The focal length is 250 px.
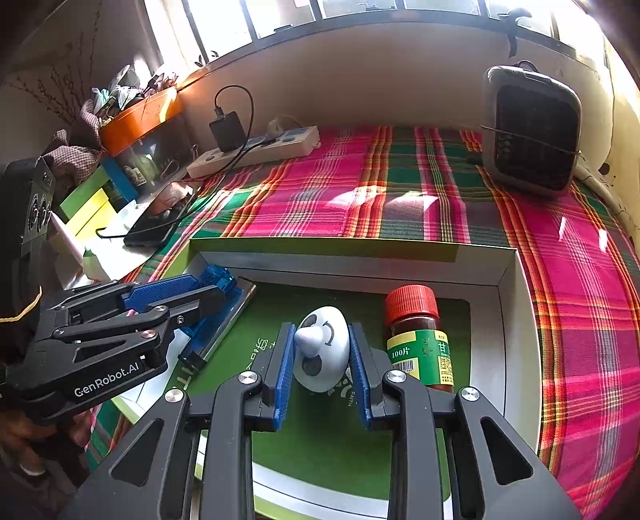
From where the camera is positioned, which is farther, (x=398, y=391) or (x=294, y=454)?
(x=294, y=454)

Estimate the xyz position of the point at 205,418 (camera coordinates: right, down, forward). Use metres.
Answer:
(-0.035, 0.047, 0.061)

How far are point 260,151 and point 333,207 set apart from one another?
0.660ft

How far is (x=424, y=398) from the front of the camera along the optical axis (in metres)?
0.064

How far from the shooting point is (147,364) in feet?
0.253

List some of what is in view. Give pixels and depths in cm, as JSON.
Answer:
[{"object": "red-capped pill bottle", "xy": [419, 340], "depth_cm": 9.7}, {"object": "white egg-shaped toy", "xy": [321, 348], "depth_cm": 10.9}]

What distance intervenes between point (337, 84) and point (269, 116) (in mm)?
160

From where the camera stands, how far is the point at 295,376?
12.1 centimetres

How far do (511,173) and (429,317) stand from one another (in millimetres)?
208

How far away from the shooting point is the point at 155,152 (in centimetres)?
43.8

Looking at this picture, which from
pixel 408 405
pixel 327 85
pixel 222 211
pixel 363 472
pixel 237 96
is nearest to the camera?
pixel 408 405

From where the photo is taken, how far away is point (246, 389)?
0.230 feet

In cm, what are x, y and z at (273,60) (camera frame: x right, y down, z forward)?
(-8.5, -39.2, 33.5)

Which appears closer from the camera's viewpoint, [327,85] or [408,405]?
[408,405]

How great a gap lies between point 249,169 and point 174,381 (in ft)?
1.048

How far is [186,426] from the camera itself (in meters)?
0.056

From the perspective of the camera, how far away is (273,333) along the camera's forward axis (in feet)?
0.503

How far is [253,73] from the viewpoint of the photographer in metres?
0.363
